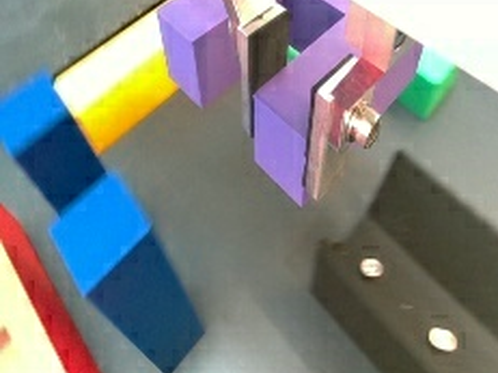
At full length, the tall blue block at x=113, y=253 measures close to 10 cm.
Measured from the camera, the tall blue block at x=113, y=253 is 13 cm away.
